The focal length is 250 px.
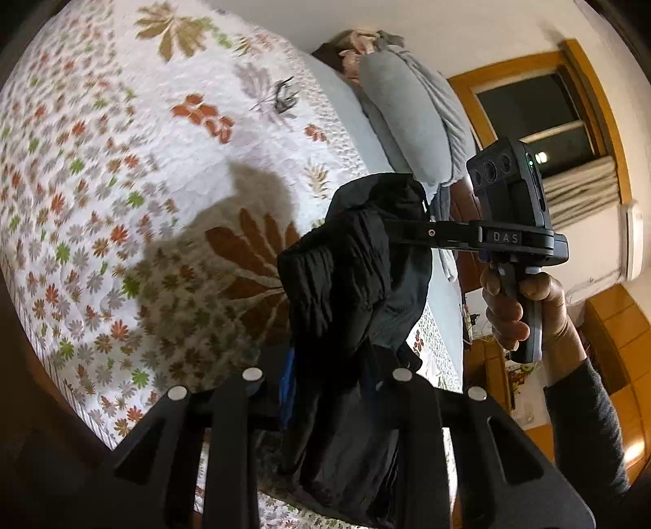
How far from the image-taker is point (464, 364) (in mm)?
2142

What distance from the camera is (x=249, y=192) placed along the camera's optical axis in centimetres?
24.9

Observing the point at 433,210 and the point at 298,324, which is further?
the point at 433,210

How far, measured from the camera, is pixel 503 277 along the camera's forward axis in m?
0.184

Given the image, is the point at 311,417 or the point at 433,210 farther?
the point at 433,210

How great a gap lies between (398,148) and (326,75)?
471 millimetres

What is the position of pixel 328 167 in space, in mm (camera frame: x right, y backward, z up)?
(4, -475, 201)

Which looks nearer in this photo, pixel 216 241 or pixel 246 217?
pixel 216 241

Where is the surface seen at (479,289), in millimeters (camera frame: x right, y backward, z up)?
(1398, -1982, -196)

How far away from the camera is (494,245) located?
140 mm

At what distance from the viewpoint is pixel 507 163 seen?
0.160 m

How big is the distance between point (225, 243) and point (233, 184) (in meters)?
0.066

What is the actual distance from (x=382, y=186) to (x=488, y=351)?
2672mm

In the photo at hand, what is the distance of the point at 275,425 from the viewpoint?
0.064 meters

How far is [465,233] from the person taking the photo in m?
0.149

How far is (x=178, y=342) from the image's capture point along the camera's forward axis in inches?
5.75

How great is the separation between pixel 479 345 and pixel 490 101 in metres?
2.383
